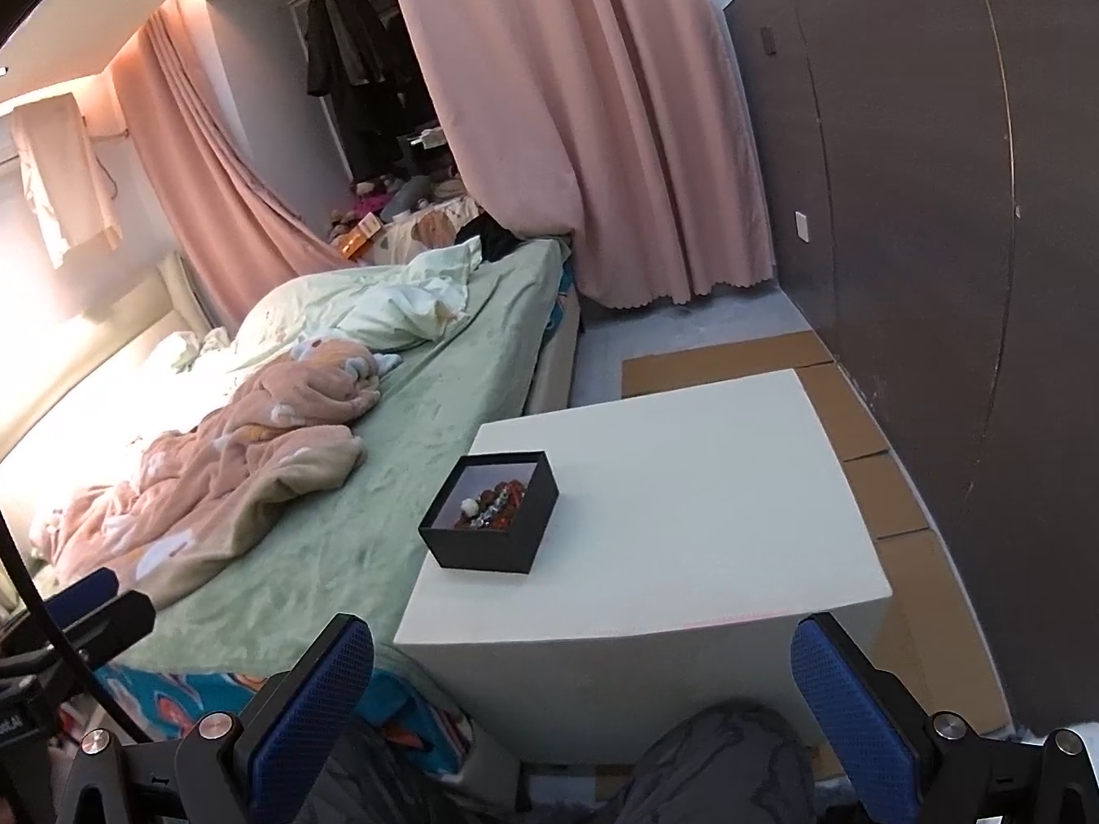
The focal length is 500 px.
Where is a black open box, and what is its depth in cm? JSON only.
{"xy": [484, 539], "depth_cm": 45.0}
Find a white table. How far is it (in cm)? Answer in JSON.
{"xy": [696, 519], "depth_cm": 46.1}
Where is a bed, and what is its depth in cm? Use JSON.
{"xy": [378, 486], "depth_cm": 66.0}
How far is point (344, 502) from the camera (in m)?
0.65
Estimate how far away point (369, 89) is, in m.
1.68
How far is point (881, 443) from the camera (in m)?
1.05
